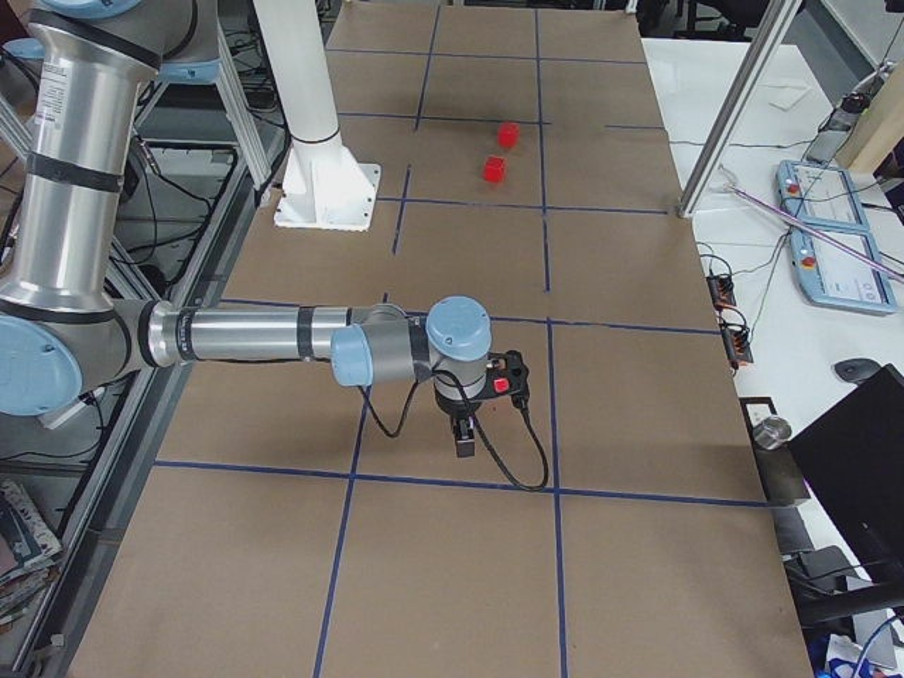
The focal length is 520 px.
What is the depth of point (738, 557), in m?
0.938
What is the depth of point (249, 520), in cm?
97.8
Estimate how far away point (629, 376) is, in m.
1.155
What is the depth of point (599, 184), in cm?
152.6
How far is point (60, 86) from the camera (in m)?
0.527
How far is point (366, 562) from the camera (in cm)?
93.3
